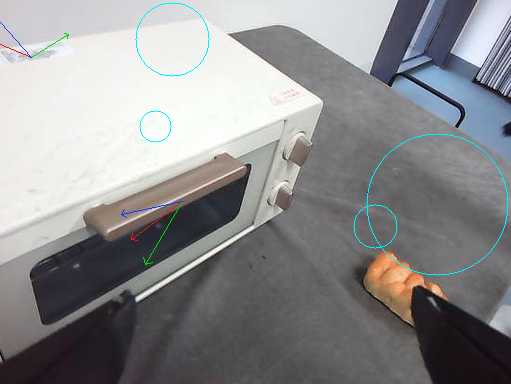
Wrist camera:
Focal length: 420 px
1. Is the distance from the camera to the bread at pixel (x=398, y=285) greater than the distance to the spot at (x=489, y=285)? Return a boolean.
False
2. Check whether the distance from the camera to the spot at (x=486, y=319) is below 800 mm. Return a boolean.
True
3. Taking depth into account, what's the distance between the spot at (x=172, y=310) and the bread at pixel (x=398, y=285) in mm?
269 mm
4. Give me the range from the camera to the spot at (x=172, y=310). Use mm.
469 mm
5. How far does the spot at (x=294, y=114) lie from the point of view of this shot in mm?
435 mm
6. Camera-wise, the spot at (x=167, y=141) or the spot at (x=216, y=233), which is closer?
The spot at (x=167, y=141)
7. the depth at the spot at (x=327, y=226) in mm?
617 mm
